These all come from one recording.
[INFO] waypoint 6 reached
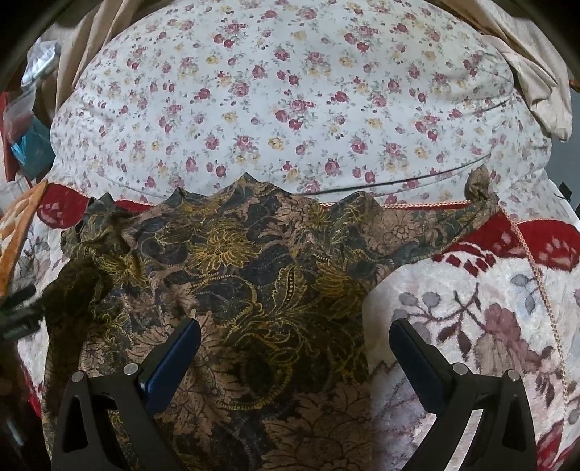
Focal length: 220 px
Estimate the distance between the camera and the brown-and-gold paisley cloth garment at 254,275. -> Approx. 25.1 centimetres
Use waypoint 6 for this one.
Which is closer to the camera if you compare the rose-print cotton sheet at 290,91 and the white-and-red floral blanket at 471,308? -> The white-and-red floral blanket
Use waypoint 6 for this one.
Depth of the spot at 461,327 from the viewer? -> Approx. 19.1 centimetres
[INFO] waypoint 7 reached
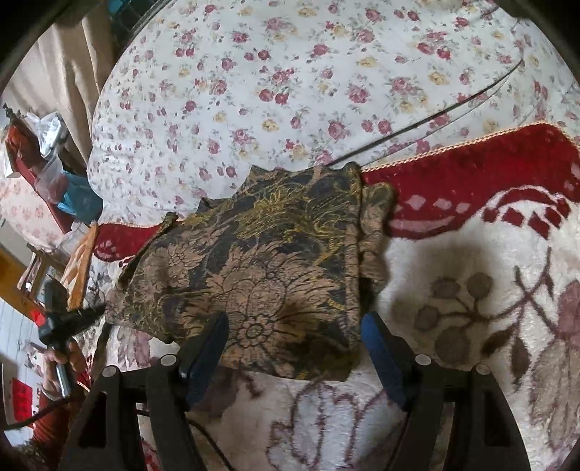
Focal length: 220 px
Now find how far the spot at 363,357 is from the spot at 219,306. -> Approx. 13.4 centimetres
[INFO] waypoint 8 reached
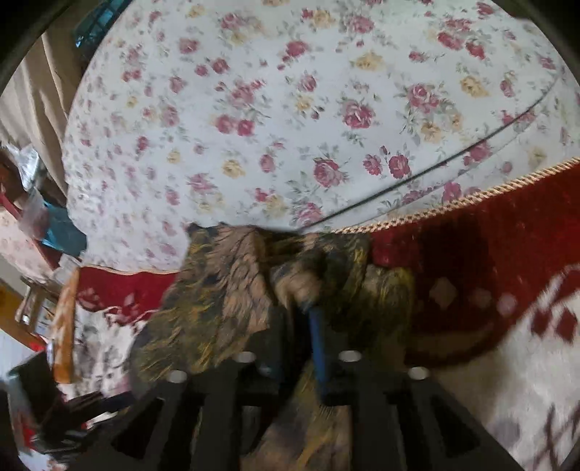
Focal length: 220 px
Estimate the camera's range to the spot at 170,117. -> Approx. 22.6 centimetres
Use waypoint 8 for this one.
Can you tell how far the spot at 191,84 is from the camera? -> Approx. 19.7 centimetres
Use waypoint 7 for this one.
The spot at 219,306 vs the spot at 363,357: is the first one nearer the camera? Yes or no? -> No
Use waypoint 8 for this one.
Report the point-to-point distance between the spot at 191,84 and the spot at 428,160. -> Approx. 28.0 centimetres
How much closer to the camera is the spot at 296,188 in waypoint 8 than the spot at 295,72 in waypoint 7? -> 3.9 centimetres
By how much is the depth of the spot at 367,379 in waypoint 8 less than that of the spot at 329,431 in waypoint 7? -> 5.1 centimetres
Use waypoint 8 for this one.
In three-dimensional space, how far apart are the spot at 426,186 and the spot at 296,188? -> Approx. 12.5 centimetres
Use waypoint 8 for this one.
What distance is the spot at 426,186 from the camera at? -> Approx. 16.8 centimetres
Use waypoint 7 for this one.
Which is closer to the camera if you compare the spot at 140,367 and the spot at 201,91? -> The spot at 140,367
